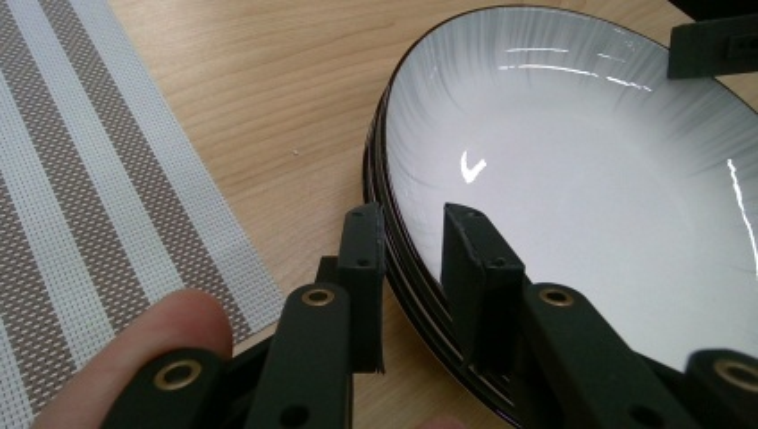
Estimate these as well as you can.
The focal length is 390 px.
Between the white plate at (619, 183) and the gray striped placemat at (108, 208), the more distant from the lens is the white plate.
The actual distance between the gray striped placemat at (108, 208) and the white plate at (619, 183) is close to 9 in.
